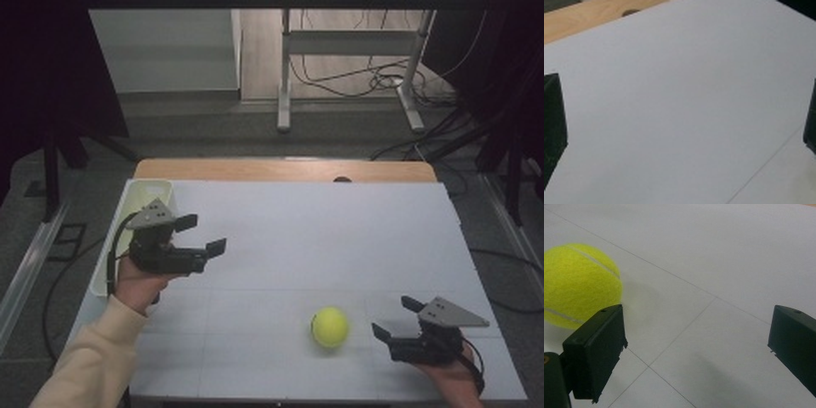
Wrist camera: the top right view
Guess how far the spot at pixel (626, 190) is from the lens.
27.5 cm
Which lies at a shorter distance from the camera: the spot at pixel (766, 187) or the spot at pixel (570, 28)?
the spot at pixel (766, 187)
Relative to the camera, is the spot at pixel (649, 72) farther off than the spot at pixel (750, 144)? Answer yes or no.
yes
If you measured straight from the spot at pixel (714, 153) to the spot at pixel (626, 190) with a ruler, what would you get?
10.1 cm
